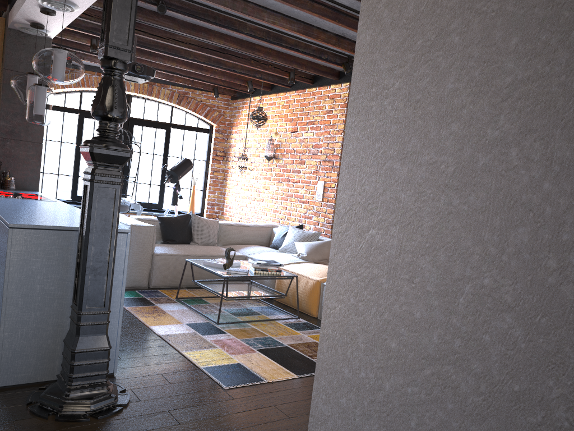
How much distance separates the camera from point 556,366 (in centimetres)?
54

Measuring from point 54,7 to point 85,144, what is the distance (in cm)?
227

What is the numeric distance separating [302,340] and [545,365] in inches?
135

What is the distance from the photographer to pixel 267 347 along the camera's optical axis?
363 centimetres

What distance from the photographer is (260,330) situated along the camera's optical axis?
13.2 ft

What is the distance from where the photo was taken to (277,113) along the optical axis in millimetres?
7404

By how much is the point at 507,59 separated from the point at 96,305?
7.40ft

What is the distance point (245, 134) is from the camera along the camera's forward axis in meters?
8.12

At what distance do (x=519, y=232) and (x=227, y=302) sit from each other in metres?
4.42

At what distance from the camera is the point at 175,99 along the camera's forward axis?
27.0 feet

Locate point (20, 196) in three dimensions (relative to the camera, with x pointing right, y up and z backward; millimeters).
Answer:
(-2156, 178, -4021)

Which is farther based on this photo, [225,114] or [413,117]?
[225,114]

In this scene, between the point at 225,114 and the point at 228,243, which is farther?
the point at 225,114

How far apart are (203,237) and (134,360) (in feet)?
9.28

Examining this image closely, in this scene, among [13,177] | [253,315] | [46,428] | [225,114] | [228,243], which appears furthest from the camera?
[225,114]

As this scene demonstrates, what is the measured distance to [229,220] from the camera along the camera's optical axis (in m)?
8.36

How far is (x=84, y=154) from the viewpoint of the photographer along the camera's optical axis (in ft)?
7.82

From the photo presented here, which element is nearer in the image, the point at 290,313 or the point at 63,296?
the point at 63,296

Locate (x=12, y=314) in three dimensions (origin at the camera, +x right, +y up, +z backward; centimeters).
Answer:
(-138, -48, -250)

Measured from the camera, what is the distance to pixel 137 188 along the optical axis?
44.4 m

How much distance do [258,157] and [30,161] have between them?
11.3ft

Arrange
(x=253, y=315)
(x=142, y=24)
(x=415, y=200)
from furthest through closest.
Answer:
(x=142, y=24) > (x=253, y=315) > (x=415, y=200)

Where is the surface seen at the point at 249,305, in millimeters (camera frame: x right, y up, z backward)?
(-364, -841, -4852)
